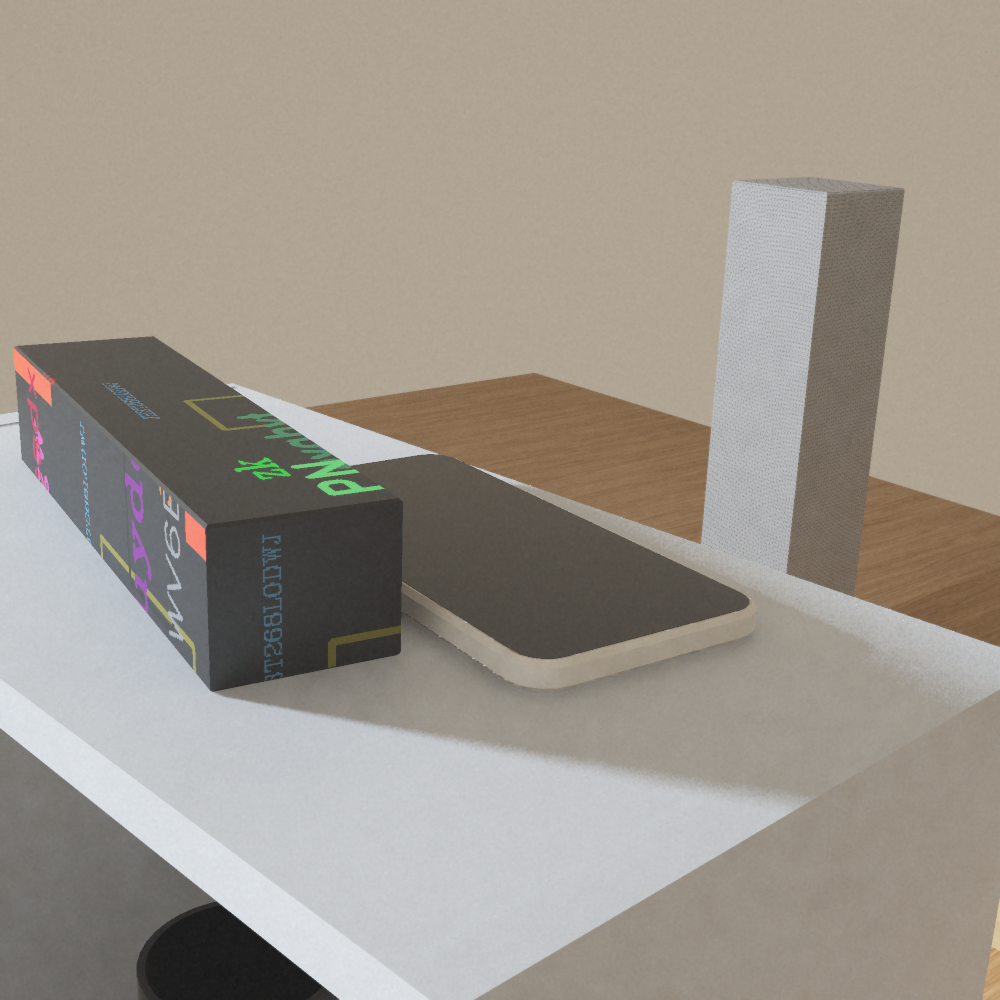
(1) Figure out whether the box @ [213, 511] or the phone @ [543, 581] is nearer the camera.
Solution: The box
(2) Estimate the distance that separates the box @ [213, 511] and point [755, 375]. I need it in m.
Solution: 2.978m
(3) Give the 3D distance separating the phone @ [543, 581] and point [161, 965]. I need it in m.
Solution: 0.275m
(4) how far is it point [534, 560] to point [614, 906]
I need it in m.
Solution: 0.147m
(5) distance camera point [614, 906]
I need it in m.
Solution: 0.241m
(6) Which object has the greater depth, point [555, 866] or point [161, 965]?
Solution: Point [161, 965]
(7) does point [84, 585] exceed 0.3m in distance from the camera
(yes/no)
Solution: Yes
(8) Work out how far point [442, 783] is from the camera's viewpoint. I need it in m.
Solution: 0.279m
